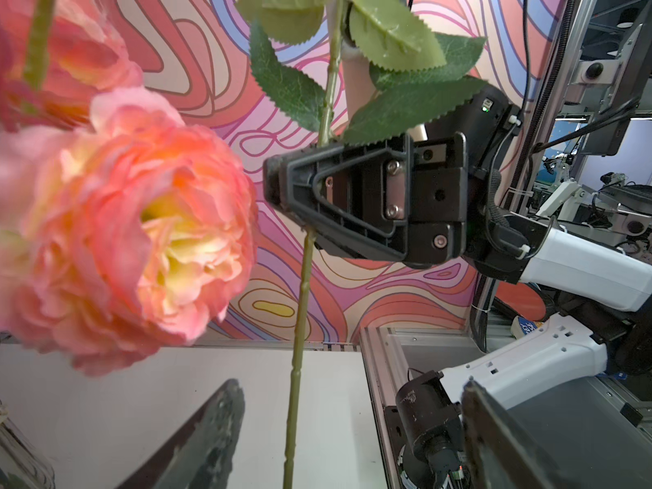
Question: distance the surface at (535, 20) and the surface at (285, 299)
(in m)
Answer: 0.704 metres

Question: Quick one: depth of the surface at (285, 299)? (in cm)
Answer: 63.8 centimetres

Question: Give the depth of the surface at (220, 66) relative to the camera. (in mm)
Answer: 467 millimetres

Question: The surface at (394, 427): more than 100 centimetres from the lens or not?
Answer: no

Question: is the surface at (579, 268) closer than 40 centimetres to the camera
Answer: yes

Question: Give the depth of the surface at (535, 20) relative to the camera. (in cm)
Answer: 45.4 centimetres

